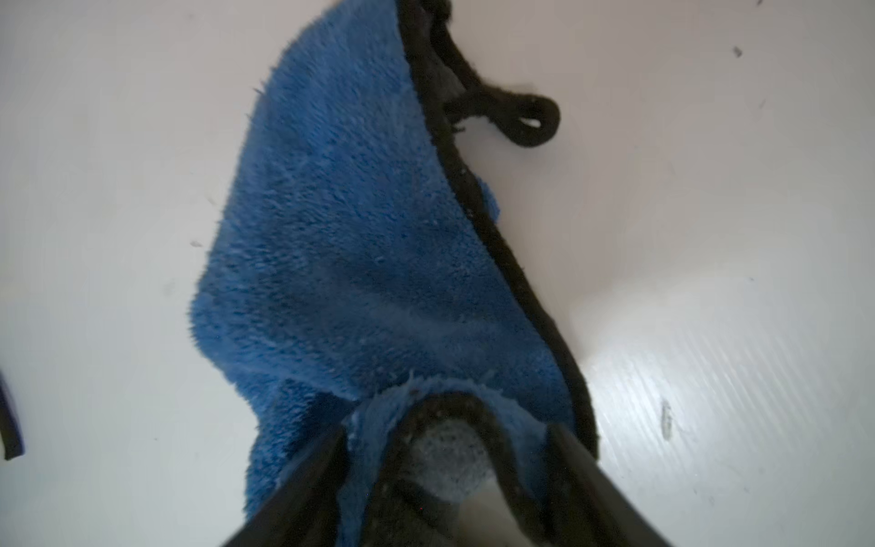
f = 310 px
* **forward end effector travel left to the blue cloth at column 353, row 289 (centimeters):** 3
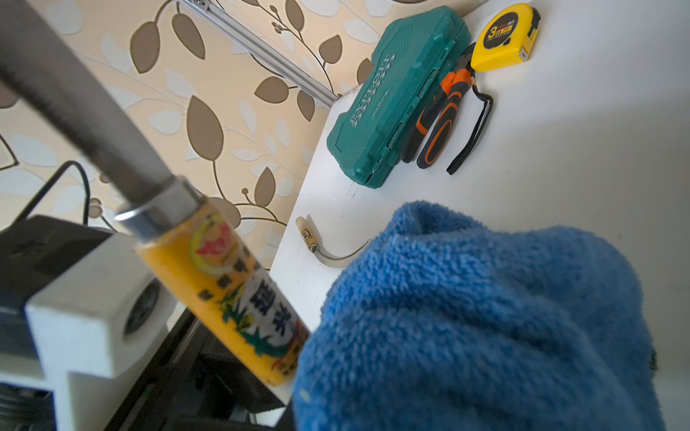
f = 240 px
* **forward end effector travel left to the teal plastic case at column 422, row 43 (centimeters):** 30
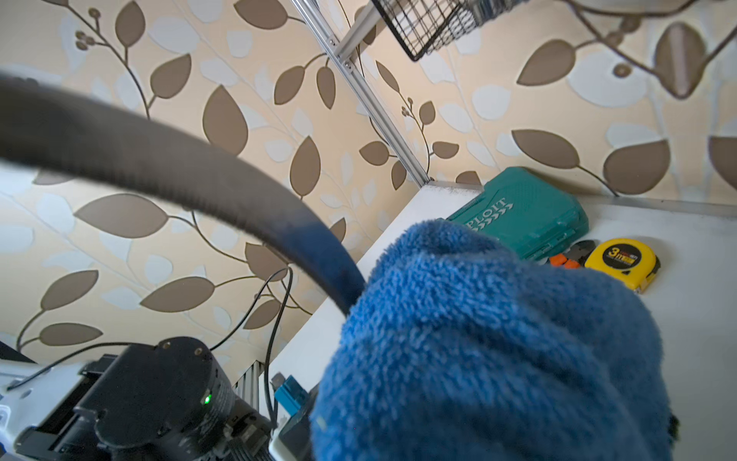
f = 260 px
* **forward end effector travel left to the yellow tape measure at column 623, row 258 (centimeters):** 20
